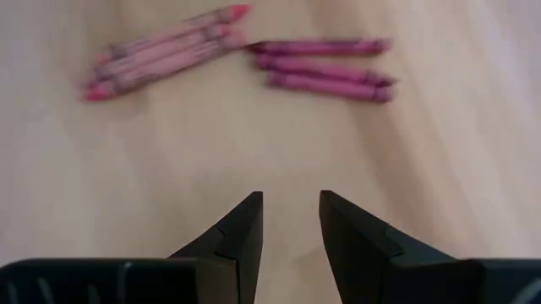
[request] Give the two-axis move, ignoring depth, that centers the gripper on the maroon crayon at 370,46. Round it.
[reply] Shift it 0.05 m to the right and 0.06 m up.
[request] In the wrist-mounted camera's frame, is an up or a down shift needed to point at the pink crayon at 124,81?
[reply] Head up to aim at the pink crayon at 124,81.
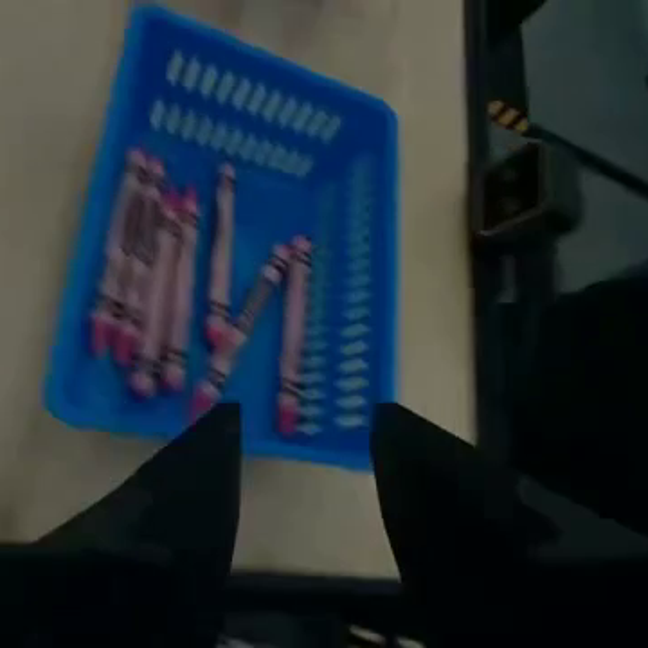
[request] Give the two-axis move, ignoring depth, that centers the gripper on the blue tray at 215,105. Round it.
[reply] Shift it 0.03 m to the left and 0.06 m up.
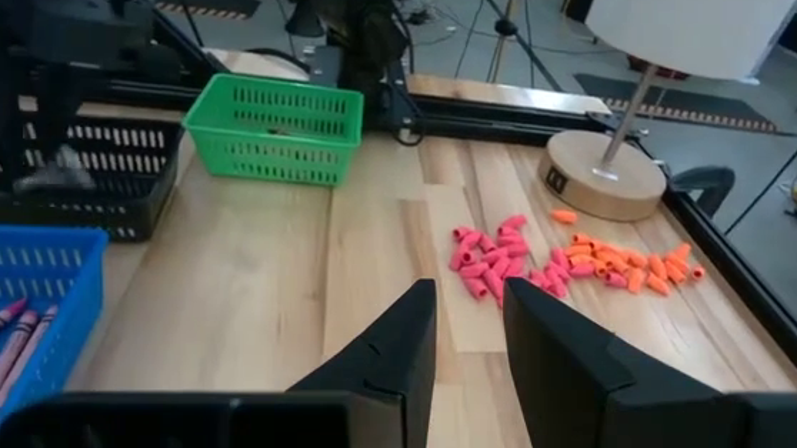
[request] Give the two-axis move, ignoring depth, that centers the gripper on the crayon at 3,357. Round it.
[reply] Shift it 0.26 m to the left and 0.11 m down.
